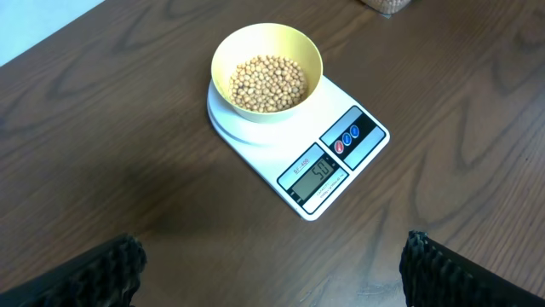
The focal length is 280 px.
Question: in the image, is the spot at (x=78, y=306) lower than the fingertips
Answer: Yes

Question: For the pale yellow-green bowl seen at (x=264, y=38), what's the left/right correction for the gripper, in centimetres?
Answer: 1.2 left

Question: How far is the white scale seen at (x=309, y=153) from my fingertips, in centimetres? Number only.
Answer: 23.4

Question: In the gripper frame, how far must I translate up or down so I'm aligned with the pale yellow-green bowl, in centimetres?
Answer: 5.0 up

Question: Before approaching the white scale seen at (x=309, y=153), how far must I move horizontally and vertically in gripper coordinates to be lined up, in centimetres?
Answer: 4.1 right, then 6.9 down

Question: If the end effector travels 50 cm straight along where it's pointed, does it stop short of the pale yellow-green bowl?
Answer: No

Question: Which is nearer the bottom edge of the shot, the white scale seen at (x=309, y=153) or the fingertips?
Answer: The fingertips

